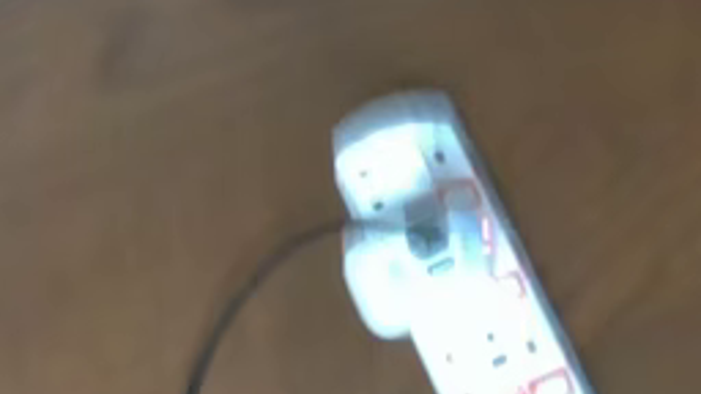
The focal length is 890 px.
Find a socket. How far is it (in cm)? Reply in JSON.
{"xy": [439, 277], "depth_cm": 42.0}
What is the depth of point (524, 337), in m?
0.441
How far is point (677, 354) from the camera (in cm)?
45.1
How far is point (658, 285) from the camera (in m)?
0.459
